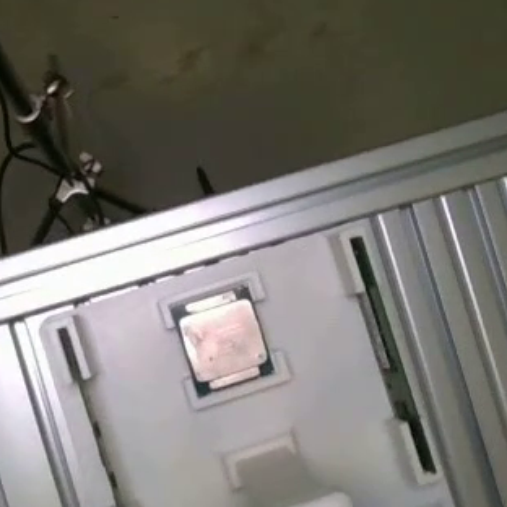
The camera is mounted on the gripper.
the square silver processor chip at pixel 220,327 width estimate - 4.3 cm
